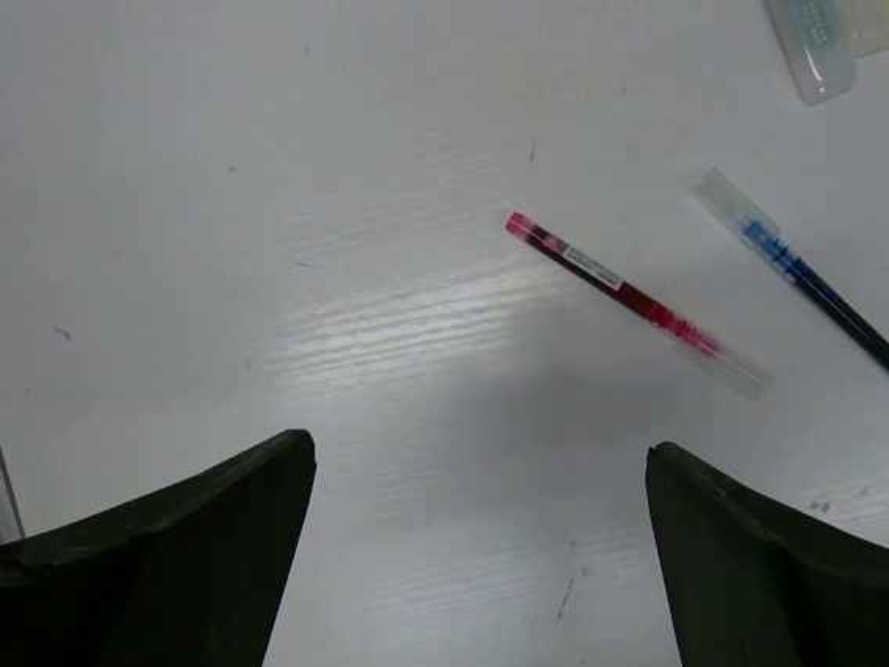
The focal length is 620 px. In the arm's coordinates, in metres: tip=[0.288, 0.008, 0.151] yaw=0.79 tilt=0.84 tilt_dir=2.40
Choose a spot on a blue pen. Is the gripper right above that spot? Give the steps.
Blue pen: at (825, 292)
Spot straight below the gripper: (503, 404)
Error right in the picture ≈ 0.145 m
Error up in the picture ≈ 0.052 m
Picture right, in the arm's axes = (cos(yaw), sin(yaw)) = (cos(0.79), sin(0.79)) = (0.704, 0.710)
Picture up, in the arm's axes = (-sin(yaw), cos(yaw)) = (-0.710, 0.704)
Move = error right × picture right + error up × picture up = 0.145 × (0.704, 0.710) + 0.052 × (-0.710, 0.704) = (0.065, 0.140) m
Goal = tip + move = (0.288, 0.008) + (0.065, 0.140) = (0.353, 0.148) m
Length of the move = √(0.065² + 0.140²) = 0.154 m
Lined up (within 0.02 m)? 0.154 ≥ 0.02, so no
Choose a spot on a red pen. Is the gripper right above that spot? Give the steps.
Red pen: at (634, 302)
Spot straight below the gripper: (503, 404)
Error right in the picture ≈ 0.060 m
Error up in the picture ≈ 0.046 m
Picture right, in the arm's axes = (cos(yaw), sin(yaw)) = (cos(0.79), sin(0.79)) = (0.704, 0.710)
Picture up, in the arm's axes = (-sin(yaw), cos(yaw)) = (-0.710, 0.704)
Move = error right × picture right + error up × picture up = 0.060 × (0.704, 0.710) + 0.046 × (-0.710, 0.704) = (0.010, 0.075) m
Goal = tip + move = (0.288, 0.008) + (0.010, 0.075) = (0.298, 0.083) m
Length of the move = √(0.010² + 0.075²) = 0.076 m
Lined up (within 0.02 m)? 0.076 ≥ 0.02, so no
